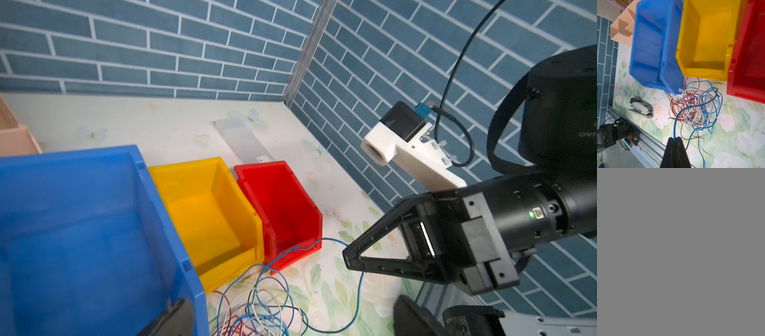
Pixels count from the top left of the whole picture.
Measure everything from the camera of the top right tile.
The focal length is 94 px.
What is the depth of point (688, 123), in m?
0.29
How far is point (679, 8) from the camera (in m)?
0.22
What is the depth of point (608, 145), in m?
0.39
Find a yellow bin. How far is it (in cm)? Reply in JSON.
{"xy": [704, 73], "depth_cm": 22.9}
